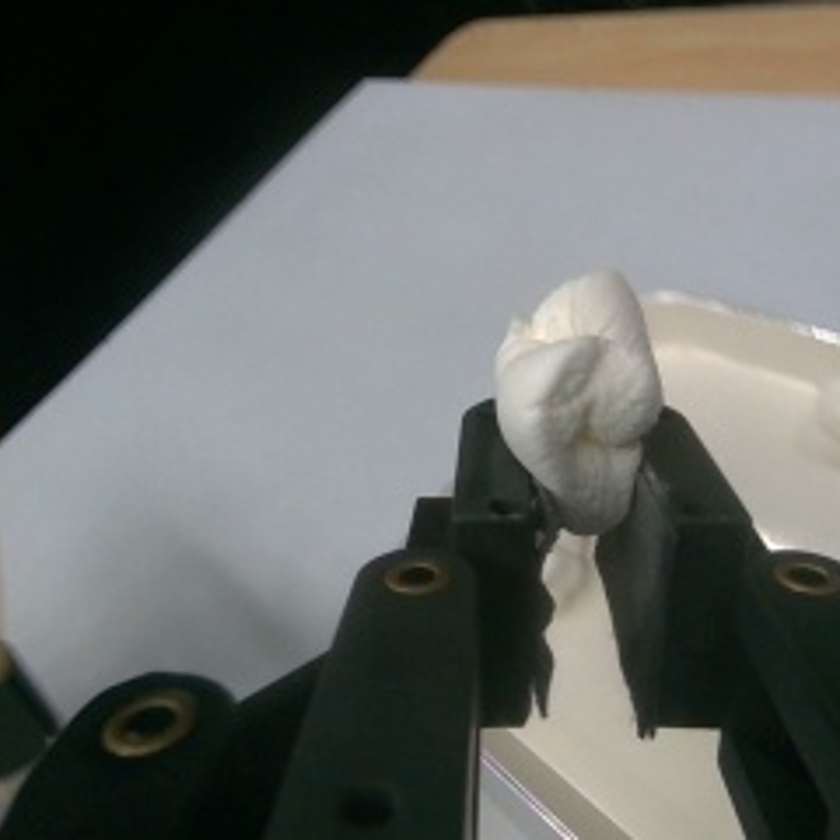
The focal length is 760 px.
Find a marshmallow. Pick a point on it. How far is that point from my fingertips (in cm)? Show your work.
Where the fingertips would meet: at (552, 463), depth ≈ 11.2 cm
Marshmallow: at (579, 393), depth ≈ 9.0 cm
Forward = object depth − fingertip depth = 9.0 − 11.2 = -2.2 cm
Right of the fingertips ≈ 0.1 cm
Down from the fingertips ≈ -1.0 cm
Straight-line distance = √(forward² + right² + down²) = √((-2.2)² + 0.1² + (-1.0)²) = 2.4 cm
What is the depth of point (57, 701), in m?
0.298
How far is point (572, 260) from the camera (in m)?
0.320
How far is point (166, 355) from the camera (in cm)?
42.6
